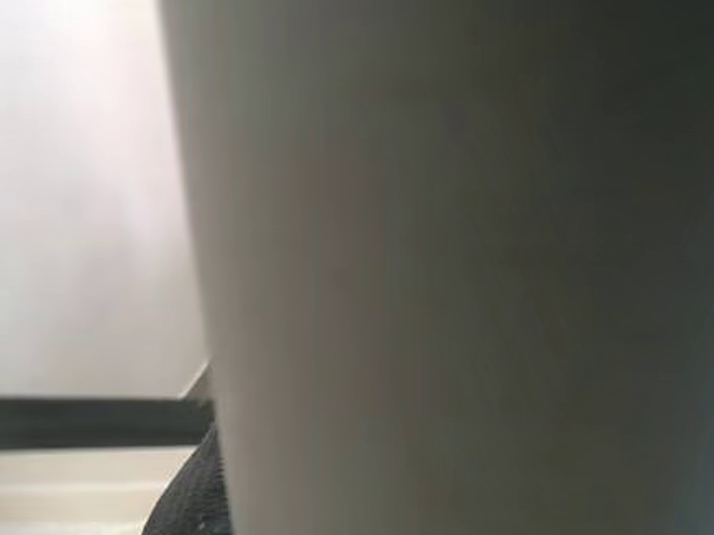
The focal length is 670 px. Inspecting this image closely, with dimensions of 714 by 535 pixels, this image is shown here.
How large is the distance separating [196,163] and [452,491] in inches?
1.37

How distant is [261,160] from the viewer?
5.0 cm

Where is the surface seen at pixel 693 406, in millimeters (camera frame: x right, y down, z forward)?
(26, 11, 50)

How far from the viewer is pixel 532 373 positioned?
0.169 ft

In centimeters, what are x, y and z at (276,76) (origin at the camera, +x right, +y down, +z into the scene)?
(-0.6, -1.4, 4.8)

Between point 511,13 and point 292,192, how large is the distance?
1.9 cm

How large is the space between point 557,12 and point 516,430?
0.031 m

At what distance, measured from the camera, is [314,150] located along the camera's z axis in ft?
0.156

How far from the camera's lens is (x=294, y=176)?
48 mm

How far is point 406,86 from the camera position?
0.045 metres

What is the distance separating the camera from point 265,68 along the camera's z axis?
0.157 feet

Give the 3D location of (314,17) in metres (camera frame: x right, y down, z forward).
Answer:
(-0.003, -0.017, 0.045)

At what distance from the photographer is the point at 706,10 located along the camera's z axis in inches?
1.65

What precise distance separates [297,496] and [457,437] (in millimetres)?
15

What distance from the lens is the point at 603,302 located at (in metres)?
0.049

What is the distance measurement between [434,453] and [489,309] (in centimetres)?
1.3

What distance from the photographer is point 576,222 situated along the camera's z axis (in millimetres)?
48

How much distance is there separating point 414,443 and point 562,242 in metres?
0.020
